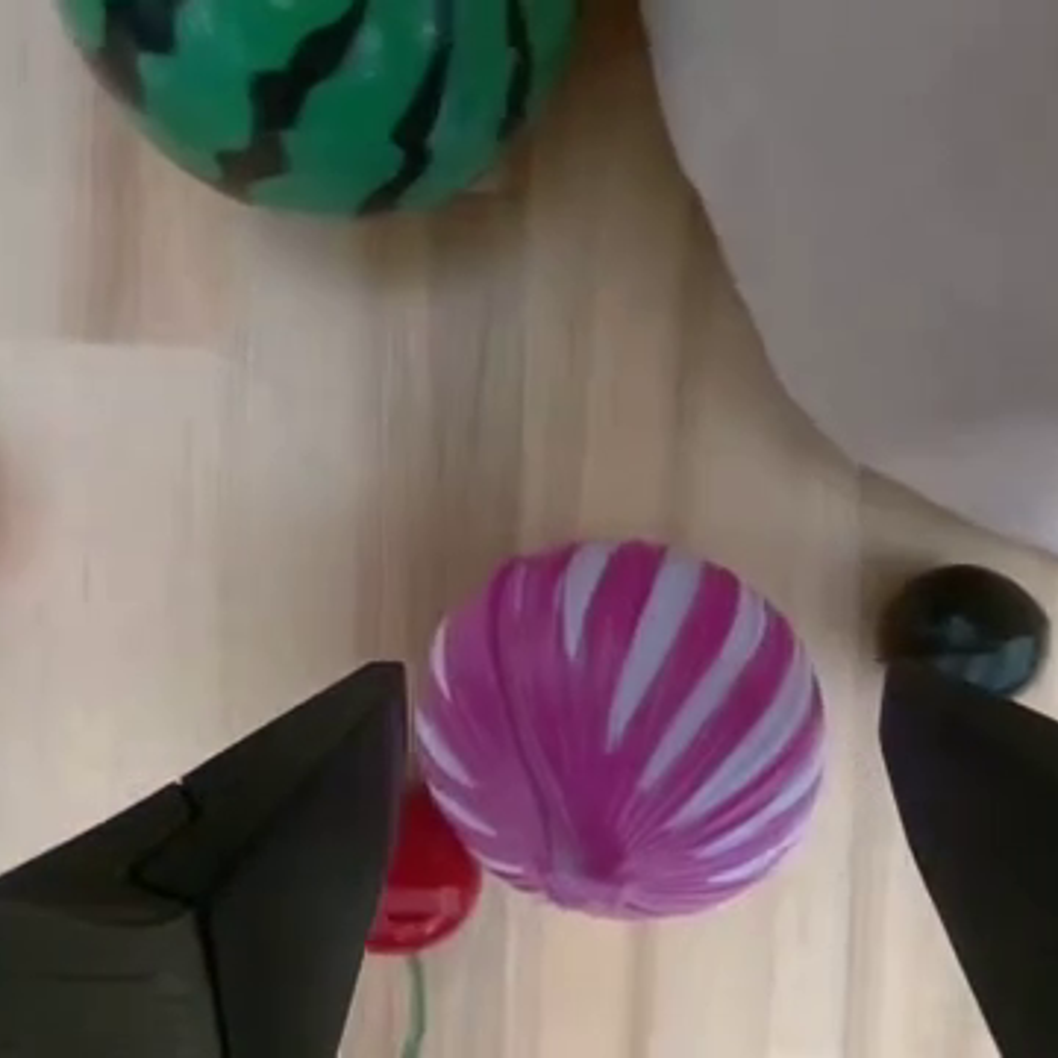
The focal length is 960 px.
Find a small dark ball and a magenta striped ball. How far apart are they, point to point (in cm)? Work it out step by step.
Small dark ball: pixel (965, 627), depth ≈ 14.5 cm
Magenta striped ball: pixel (624, 706), depth ≈ 11.4 cm
Offset across the image ≈ 5.4 cm
Depth offset = 14.5 - 11.4 = 3.1 cm
Distance = sqrt(offset across the image^2 + depth offset^2) = sqrt(5.4^2 + 3.1^2) = 6.2 cm
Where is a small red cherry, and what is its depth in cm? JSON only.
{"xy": [430, 897], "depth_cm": 14.0}
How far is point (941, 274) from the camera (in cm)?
9.6
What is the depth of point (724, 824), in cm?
11.5
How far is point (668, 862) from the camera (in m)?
0.12
